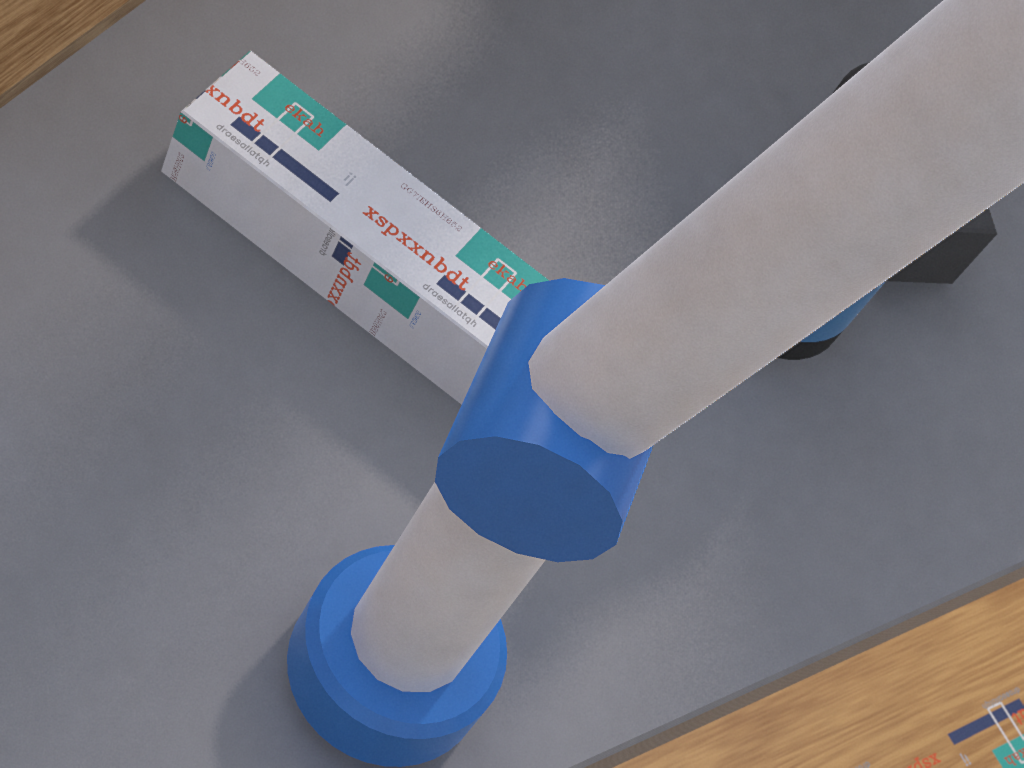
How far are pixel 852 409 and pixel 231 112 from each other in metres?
0.291

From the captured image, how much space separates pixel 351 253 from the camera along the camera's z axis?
0.829 meters

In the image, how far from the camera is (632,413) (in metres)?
0.580

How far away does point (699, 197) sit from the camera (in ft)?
3.119

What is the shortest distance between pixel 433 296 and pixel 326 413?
2.43 inches

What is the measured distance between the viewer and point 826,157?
49.5 cm

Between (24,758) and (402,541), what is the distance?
5.93 inches

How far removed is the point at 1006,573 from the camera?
2.960 feet

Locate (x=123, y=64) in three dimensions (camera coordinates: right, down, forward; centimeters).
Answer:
(-16.0, -13.1, 88.5)

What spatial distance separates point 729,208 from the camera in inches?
20.80

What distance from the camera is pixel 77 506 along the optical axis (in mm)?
778

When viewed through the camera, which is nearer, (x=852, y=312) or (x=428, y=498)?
(x=428, y=498)

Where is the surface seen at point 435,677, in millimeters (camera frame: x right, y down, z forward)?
(-26, 100, 735)

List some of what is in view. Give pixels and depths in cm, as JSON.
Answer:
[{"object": "box", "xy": [347, 220], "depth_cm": 82.9}]

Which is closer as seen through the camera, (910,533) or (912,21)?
(910,533)

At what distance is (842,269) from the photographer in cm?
51.0

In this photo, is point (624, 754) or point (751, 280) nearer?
point (751, 280)

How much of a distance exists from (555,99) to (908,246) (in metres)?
0.467
